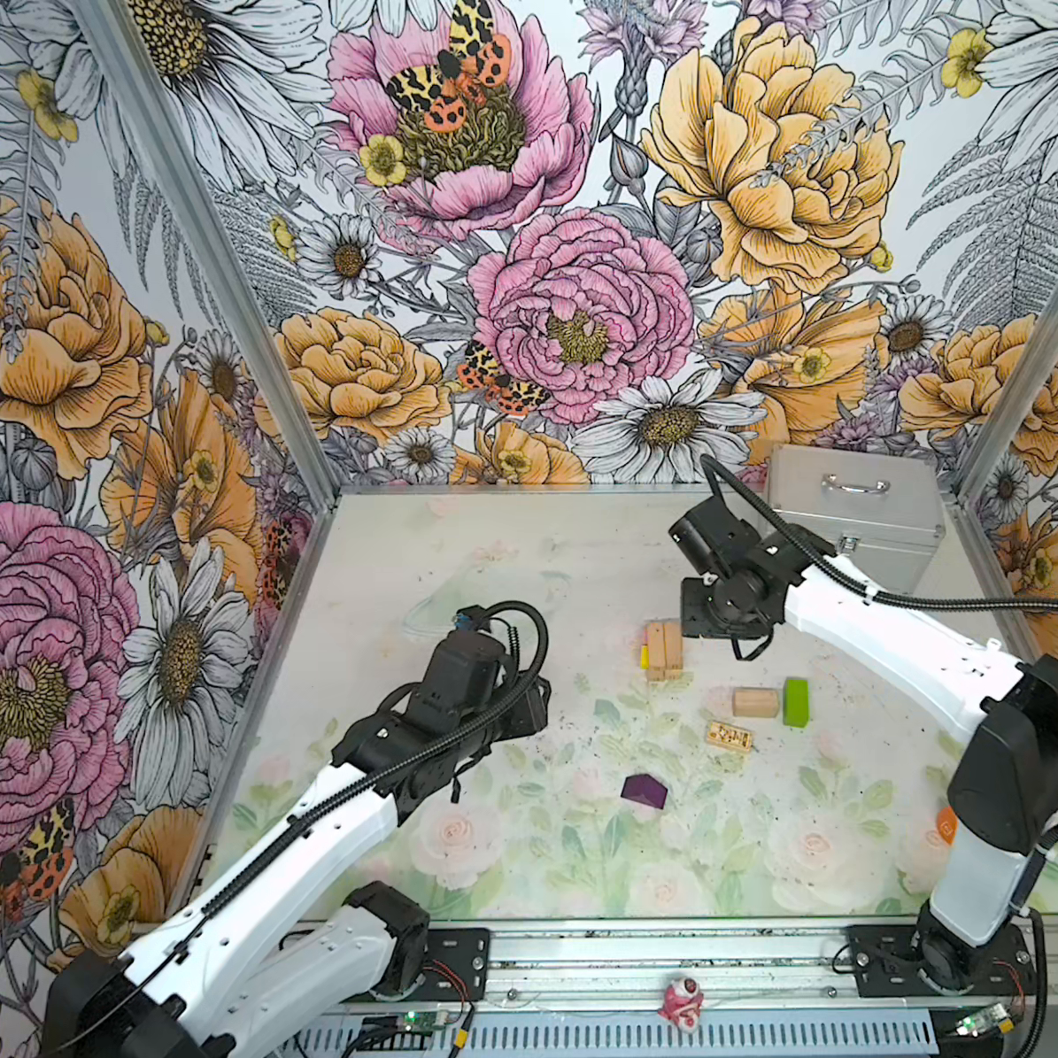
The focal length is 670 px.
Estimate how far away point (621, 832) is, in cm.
85.2
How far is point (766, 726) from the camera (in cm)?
93.9
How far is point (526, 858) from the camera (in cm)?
83.2
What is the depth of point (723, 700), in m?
0.976
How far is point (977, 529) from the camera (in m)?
1.249
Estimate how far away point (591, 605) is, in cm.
107.7
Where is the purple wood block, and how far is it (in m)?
(649, 791), 0.877 m
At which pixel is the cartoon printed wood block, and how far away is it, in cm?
(730, 737), 91.7 cm
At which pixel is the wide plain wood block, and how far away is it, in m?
(748, 702), 0.935 m
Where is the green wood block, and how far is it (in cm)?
(797, 694), 94.5 cm
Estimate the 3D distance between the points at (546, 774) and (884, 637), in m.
0.544
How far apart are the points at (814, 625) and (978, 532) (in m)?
0.833
